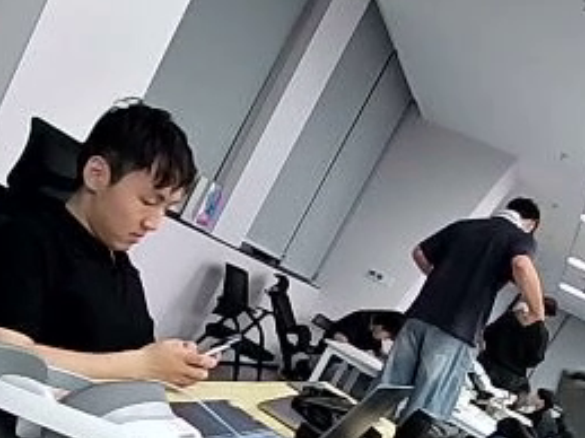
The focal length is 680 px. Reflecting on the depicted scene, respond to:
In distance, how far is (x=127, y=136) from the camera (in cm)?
120.1

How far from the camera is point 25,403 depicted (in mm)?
615

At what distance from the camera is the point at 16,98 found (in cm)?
157.1

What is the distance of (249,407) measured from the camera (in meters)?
1.399

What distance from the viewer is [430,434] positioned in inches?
42.58

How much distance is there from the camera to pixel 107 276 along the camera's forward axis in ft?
3.918
